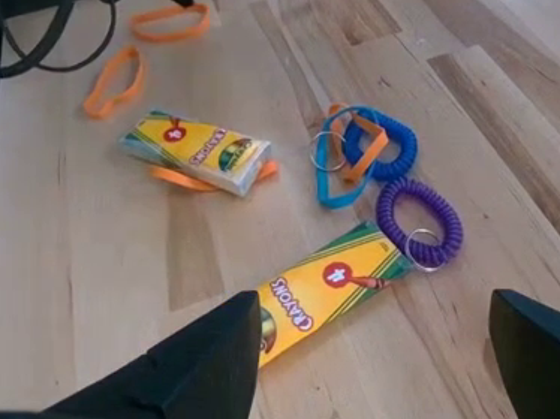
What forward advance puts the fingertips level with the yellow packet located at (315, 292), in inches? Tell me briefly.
Something like 4.8 inches.

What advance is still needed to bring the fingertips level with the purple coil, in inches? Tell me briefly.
5.6 inches ahead.

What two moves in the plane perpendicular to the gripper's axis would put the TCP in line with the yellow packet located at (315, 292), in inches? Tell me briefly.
Go 0.9 inches left and 2.5 inches down.

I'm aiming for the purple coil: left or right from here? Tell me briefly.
My answer: right.

